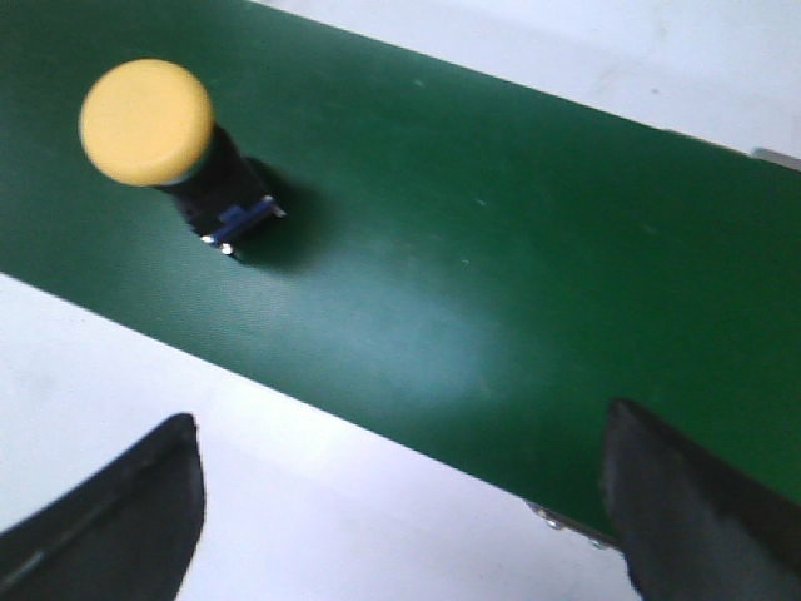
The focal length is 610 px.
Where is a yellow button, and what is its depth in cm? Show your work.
Location: (145, 113)
Endpoints: (80, 122), (213, 122)
Span in the image = 213 - 80 = 133 px
True span ~ 3.5 cm
Depth = focal length * true span / span in the image = 610 * 3.5 / 133 = 16.1 cm
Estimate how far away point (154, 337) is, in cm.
23.3
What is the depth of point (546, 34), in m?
0.316
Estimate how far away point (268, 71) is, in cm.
25.1
